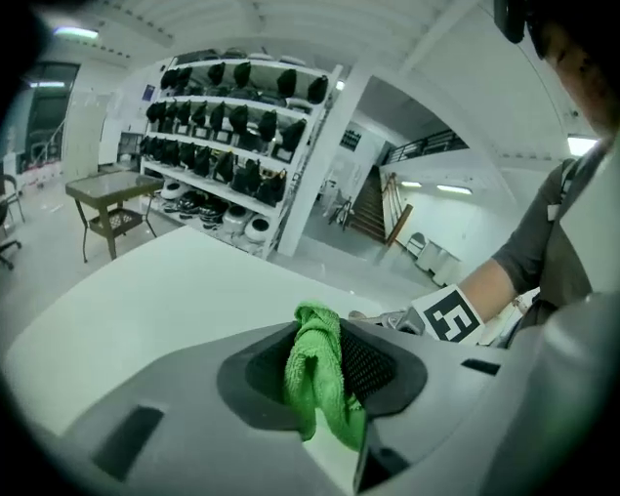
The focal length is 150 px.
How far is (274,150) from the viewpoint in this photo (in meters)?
1.229

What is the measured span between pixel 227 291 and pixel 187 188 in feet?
6.796

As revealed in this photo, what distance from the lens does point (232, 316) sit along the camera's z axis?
0.213 meters

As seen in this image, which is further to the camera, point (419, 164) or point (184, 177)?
point (419, 164)

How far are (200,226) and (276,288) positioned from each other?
1.619m

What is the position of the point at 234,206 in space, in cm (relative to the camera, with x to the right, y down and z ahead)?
(-87.5, -48.2, 159.1)

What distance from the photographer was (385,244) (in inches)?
151.56

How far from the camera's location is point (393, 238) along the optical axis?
3.714 metres

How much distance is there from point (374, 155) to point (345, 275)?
295.6 centimetres

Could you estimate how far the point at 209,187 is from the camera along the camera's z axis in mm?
1227

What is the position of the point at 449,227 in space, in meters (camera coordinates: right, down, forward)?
(3.693, -0.534, 2.999)

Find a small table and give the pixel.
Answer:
[113,194]

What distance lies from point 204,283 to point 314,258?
6.272 ft

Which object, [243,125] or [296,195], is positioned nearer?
[243,125]

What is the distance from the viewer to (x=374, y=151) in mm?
3022

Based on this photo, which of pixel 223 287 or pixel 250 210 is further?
pixel 250 210

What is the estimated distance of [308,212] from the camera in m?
1.787

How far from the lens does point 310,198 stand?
170.7 cm
